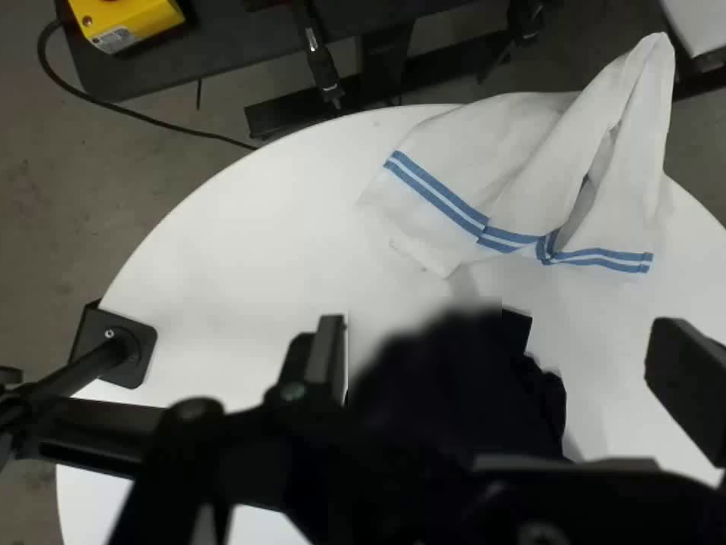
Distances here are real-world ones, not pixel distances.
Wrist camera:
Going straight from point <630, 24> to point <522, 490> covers 163 centimetres.
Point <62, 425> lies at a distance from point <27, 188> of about 127 centimetres.
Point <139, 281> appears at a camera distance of 67 centimetres.
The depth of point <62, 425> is 41 centimetres.
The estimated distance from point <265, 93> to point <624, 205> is 104 centimetres.
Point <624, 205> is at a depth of 61 centimetres.
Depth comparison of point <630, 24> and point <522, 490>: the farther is point <630, 24>.
